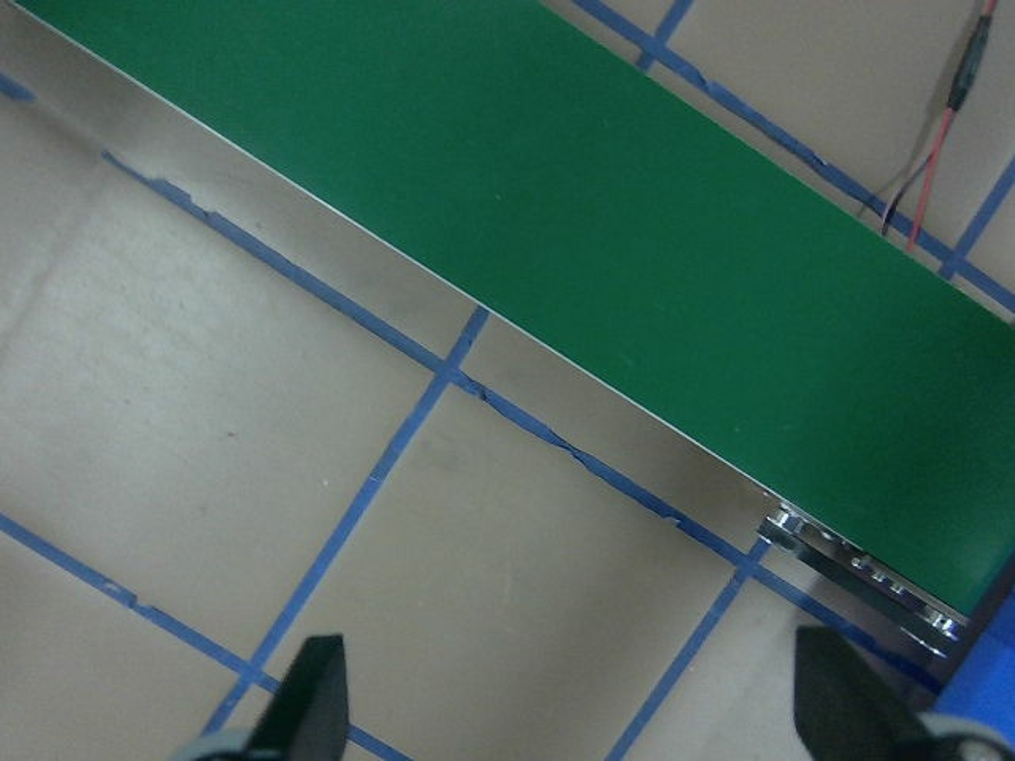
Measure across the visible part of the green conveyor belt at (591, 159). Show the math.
Real size ≈ 14.8 cm
Opposite edges: (495, 309), (645, 77)
Size in the image = √((645 − 495)² + (309 − 77)²) = 276 px
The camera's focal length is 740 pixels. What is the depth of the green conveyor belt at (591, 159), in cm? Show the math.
Distance from the camera = focal length × real size / size in the image = 740 × 14.8 / 276 = 39.7 cm
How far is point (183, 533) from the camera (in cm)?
47.4
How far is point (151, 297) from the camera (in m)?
0.460
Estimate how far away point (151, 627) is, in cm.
47.8
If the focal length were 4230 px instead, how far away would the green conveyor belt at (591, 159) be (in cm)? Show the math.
Distance from the camera = focal length × real size / size in the image = 4230 × 14.8 / 276 = 226.8 cm
